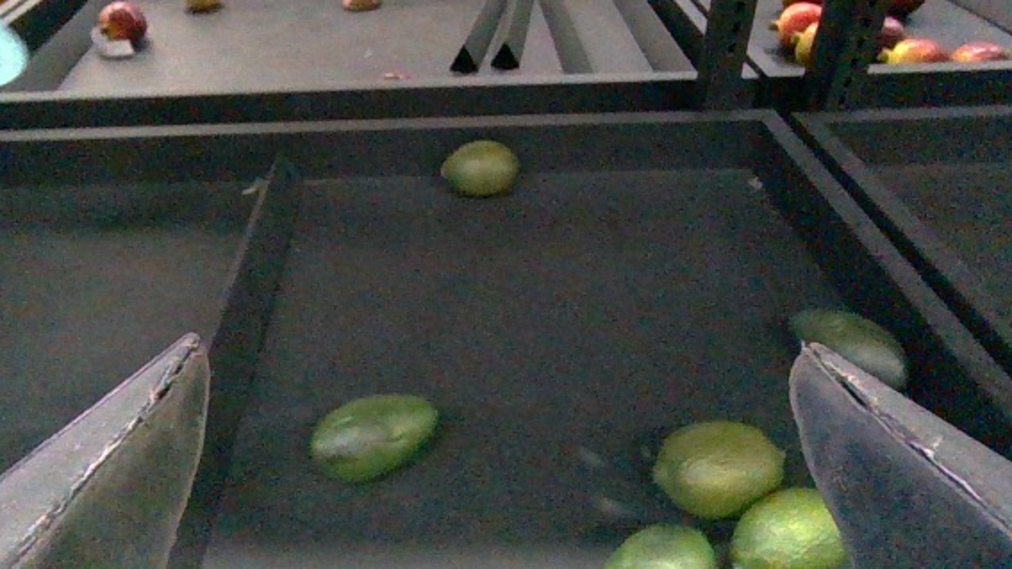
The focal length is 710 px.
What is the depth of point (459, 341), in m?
0.671
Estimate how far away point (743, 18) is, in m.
0.857
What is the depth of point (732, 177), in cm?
90.3
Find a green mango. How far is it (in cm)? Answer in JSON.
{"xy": [373, 436], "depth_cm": 52.9}
